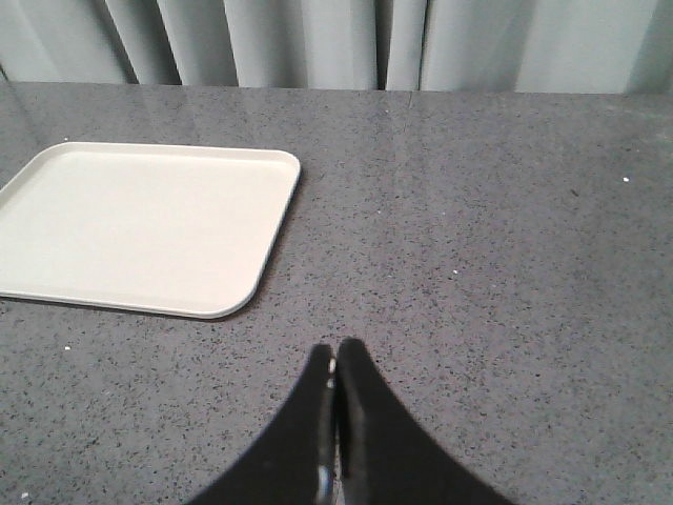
Weighing point [558, 473] against point [293, 124] for camera distance, the nearer is point [558, 473].
Point [164, 473] lies at roughly 32.4 cm from the camera.
Taking depth into account, point [538, 136] and point [198, 31] are 44.2 cm apart.
Comparing point [198, 31] with point [115, 362], the nearer to the camera is point [115, 362].
